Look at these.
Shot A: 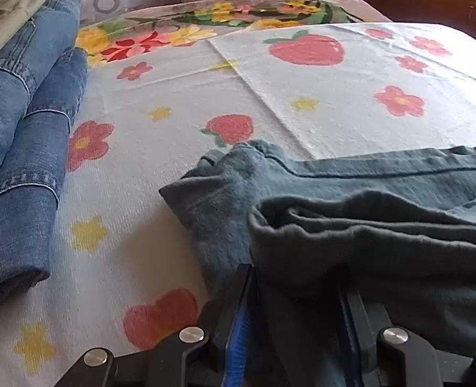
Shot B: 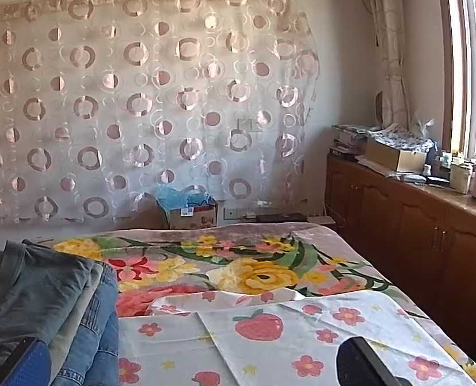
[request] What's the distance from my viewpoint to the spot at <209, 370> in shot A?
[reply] 7.0 centimetres
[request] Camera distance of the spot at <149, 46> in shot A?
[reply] 91.7 centimetres
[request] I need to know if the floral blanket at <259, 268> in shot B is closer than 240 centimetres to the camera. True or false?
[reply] True
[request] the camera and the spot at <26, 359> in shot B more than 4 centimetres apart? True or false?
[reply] True
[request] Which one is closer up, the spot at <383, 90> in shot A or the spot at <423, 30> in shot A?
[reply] The spot at <383, 90> in shot A
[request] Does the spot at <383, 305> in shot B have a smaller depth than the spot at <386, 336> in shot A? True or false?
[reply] False
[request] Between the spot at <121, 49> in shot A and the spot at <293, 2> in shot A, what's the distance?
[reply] 68.1 centimetres
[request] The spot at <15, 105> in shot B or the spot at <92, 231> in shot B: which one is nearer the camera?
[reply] The spot at <15, 105> in shot B
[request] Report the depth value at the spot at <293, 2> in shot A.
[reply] 112.1 centimetres
